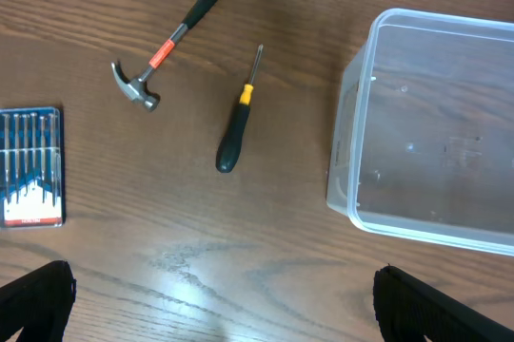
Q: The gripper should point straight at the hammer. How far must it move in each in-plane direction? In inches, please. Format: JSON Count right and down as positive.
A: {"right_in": -4.0, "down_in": -0.3}
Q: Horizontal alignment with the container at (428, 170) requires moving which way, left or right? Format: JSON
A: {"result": "right"}
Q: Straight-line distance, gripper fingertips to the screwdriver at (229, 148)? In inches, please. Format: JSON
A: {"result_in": 9.7}
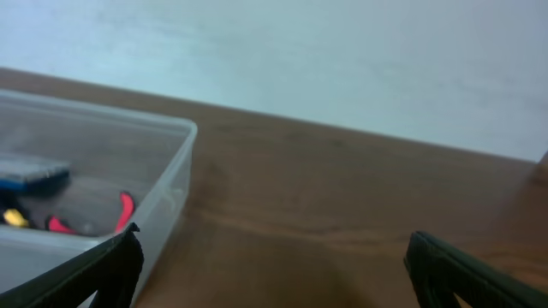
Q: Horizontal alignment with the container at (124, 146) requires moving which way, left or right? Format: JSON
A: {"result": "left"}
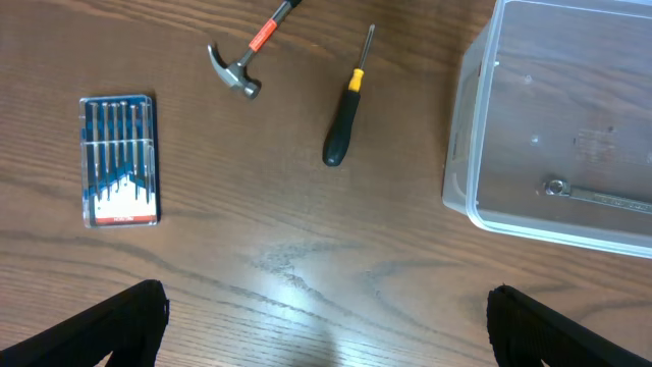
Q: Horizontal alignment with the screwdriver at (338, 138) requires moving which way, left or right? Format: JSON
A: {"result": "right"}
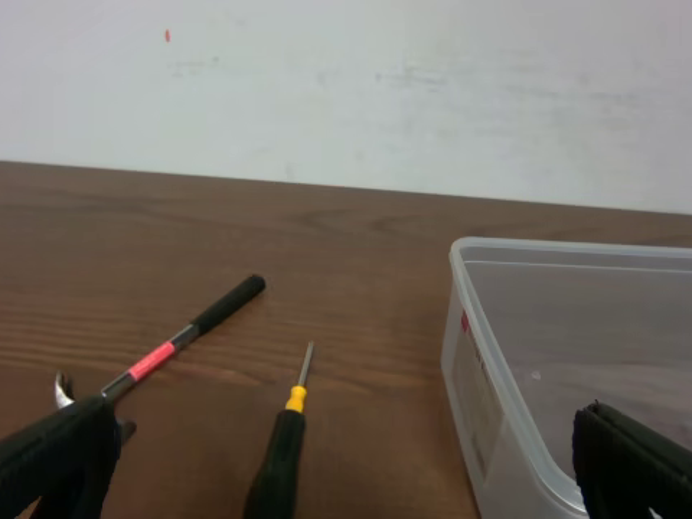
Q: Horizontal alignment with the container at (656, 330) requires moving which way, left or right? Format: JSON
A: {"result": "right"}
